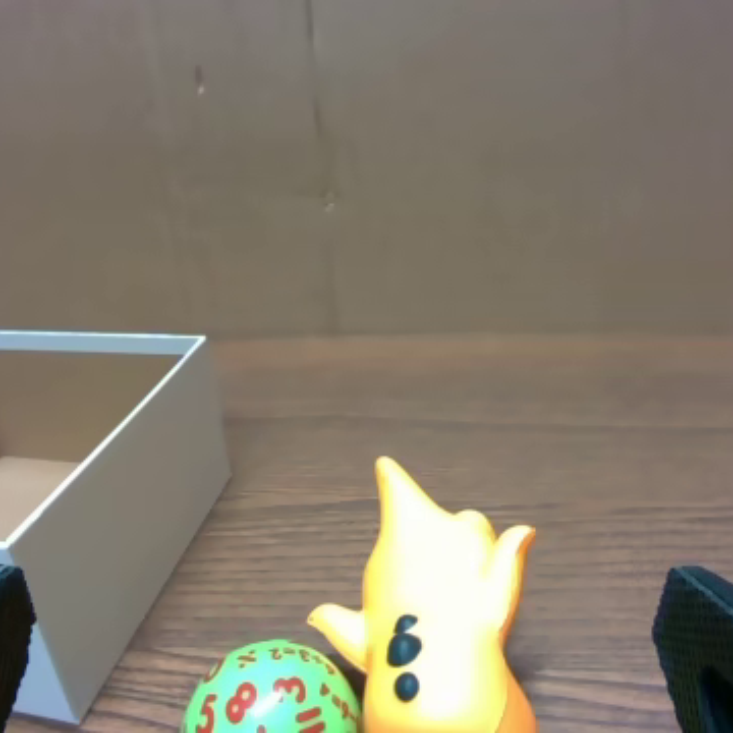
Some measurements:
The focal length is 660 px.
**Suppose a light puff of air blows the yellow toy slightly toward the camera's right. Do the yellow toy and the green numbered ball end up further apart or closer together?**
Further apart

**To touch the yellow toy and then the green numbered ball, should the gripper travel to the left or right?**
Left

